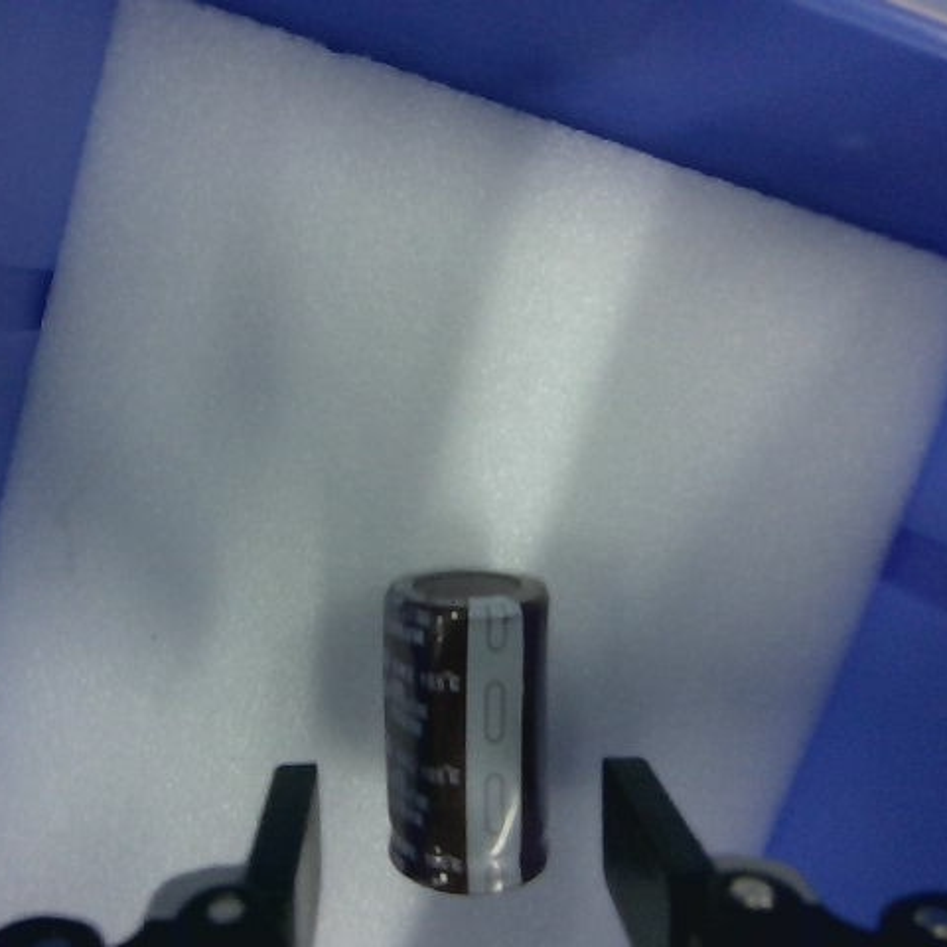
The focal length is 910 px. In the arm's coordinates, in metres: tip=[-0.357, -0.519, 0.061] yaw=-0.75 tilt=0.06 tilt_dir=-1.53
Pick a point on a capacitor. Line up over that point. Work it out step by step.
Capacitor: at (462, 632)
Going straight down, the gripper lands at: (449, 761)
Offset right in the picture ≈ 0.003 m
Offset up in the picture ≈ 0.026 m
Picture right, in the arm's axes = (cos(yaw), sin(yaw)) = (cos(-0.75), sin(-0.75)) = (0.732, -0.682)
Picture up, in the arm's axes = (-sin(yaw), cos(yaw)) = (0.682, 0.732)
Move = offset right × picture right + offset up × picture up = 0.003 × (0.732, -0.682) + 0.026 × (0.682, 0.732) = (0.020, 0.017) m
Target = tip + move = (-0.357, -0.519) + (0.020, 0.017) = (-0.337, -0.502) m
Distance to move = √(0.020² + 0.017²) = 0.026 m
Lined up before the move (within 0.02 m)? 0.026 ≥ 0.02, so no
